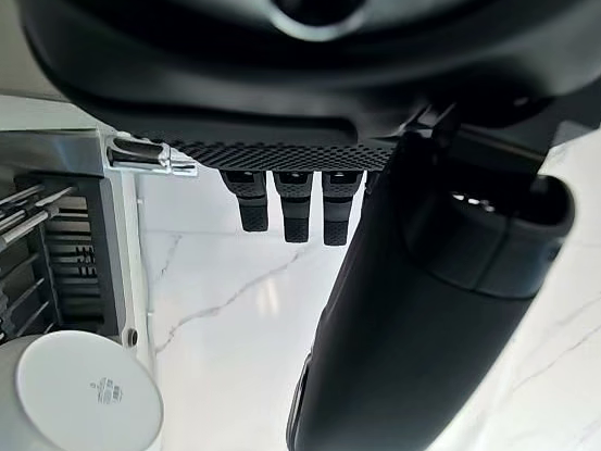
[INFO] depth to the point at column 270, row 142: 3.0 inches
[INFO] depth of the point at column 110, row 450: 11.8 inches
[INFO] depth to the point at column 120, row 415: 12.6 inches
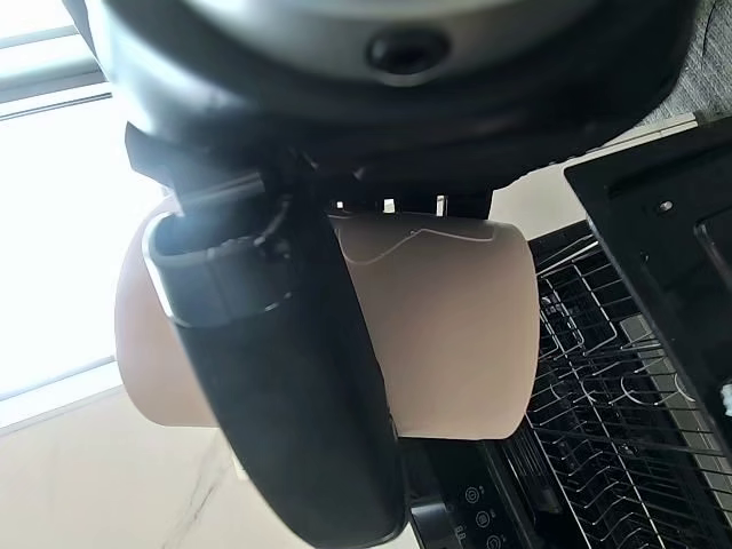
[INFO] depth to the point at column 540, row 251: 18.7 inches
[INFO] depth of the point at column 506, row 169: 2.4 inches
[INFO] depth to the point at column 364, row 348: 2.7 inches
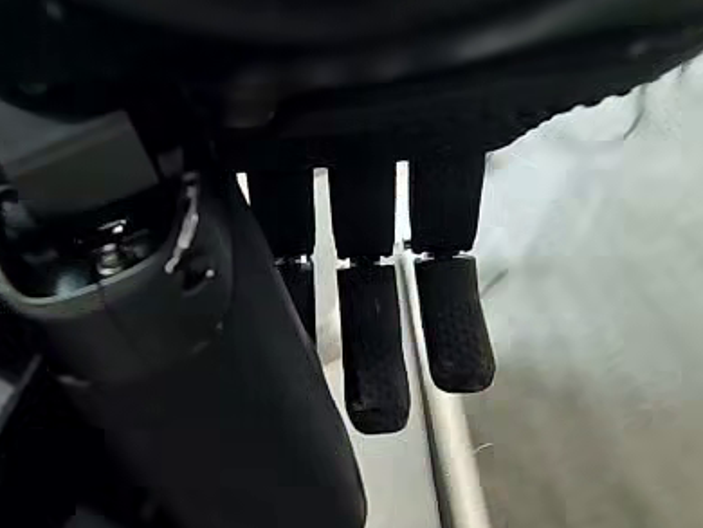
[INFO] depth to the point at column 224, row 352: 2.6 inches
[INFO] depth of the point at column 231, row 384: 2.7 inches
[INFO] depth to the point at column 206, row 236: 2.3 inches
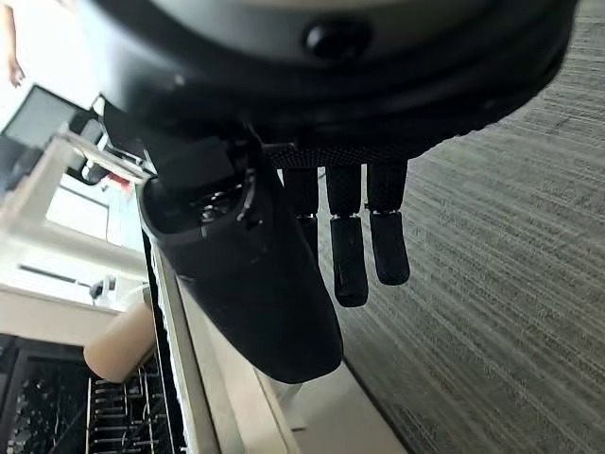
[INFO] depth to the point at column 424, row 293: 27.5 inches
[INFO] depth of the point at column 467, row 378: 22.9 inches
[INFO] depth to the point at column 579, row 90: 26.2 inches
